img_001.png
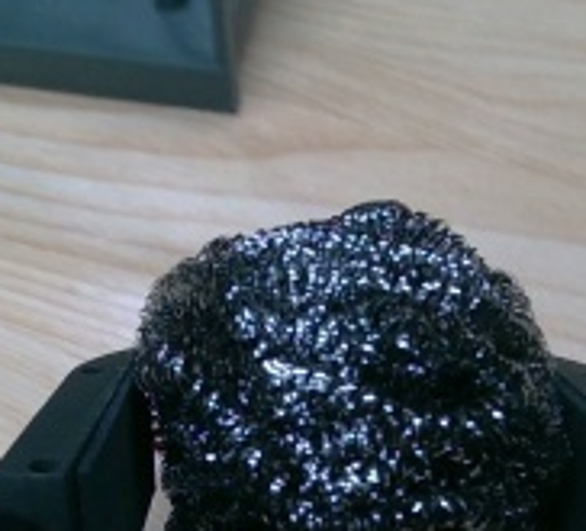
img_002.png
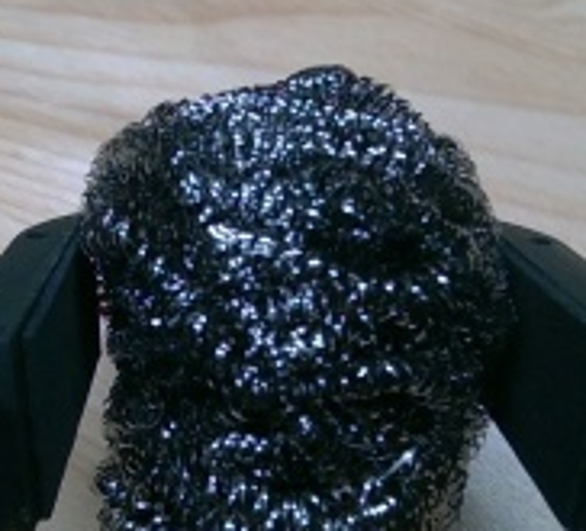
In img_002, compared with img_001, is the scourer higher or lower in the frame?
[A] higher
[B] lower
A
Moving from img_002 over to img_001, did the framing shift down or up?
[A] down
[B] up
B
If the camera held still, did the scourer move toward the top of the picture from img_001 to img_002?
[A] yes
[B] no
A
